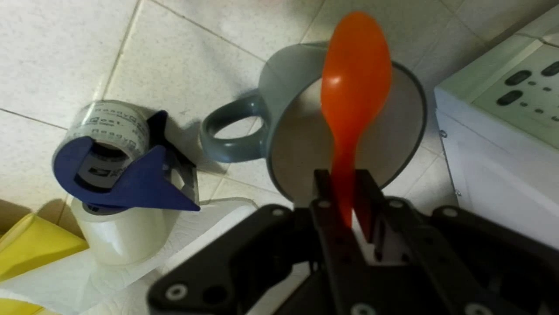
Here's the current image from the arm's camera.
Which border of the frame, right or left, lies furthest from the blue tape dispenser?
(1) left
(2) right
2
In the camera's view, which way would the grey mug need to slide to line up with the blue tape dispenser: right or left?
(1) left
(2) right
1
